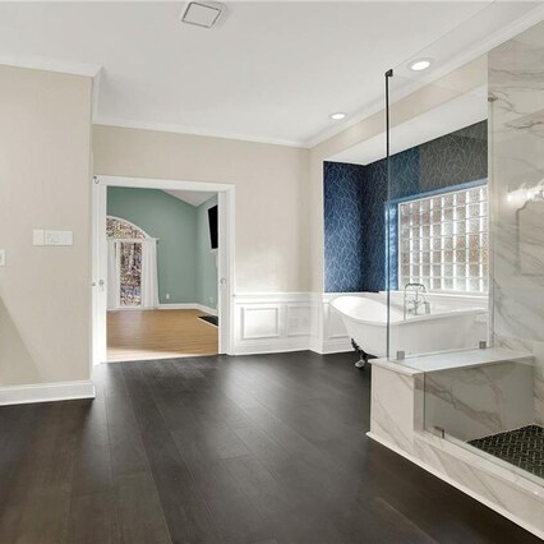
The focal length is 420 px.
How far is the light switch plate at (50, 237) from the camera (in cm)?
325.6
